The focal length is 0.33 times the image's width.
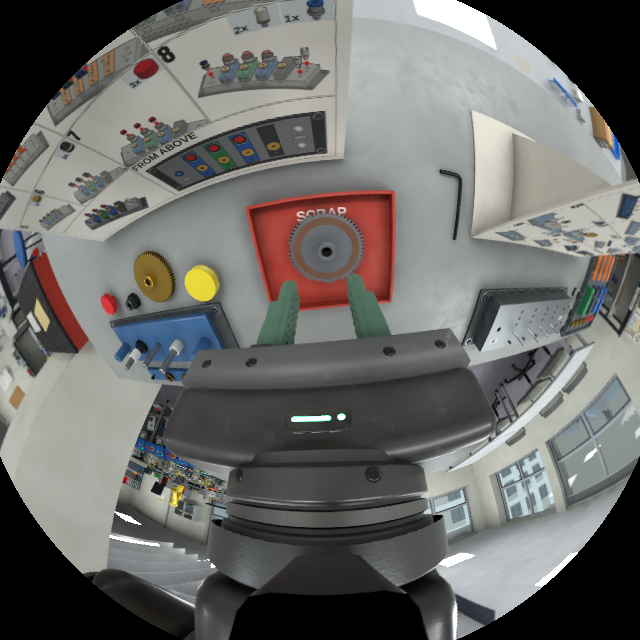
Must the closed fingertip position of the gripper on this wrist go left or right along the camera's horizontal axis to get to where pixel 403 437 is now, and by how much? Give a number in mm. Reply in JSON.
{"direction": "right", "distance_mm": 19}

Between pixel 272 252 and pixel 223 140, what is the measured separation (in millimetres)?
151

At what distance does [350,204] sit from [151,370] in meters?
0.574

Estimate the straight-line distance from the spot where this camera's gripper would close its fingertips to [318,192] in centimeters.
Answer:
13.4

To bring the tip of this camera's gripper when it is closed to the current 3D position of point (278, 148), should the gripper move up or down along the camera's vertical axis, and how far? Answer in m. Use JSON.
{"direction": "up", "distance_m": 0.144}

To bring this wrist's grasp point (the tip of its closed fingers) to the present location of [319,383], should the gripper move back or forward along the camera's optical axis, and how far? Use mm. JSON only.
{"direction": "back", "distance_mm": 98}

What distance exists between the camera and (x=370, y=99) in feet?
0.451

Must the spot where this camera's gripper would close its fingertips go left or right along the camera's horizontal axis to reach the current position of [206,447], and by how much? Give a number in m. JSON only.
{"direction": "left", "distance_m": 0.035}

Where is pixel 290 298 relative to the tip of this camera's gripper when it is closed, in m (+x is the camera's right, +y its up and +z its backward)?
(-0.021, -0.011, 0.027)

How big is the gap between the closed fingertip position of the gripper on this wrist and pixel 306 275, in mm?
108

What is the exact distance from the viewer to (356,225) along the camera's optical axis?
0.734 feet

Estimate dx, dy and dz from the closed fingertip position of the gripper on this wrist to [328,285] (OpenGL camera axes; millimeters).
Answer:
(10, 22, -121)

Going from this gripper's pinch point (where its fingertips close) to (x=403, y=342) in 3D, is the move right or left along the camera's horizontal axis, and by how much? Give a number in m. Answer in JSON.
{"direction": "right", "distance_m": 0.029}

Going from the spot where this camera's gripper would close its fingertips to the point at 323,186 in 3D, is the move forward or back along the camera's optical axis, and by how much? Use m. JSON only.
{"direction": "forward", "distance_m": 0.047}

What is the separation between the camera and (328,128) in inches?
5.19

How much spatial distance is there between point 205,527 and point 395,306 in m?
7.797

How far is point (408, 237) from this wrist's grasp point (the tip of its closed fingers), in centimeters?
16.3

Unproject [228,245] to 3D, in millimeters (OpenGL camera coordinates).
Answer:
(-122, 99, -250)

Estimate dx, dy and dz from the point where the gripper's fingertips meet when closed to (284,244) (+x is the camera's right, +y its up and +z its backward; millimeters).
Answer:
(-46, 69, -86)

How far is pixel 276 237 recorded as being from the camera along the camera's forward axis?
0.793 ft
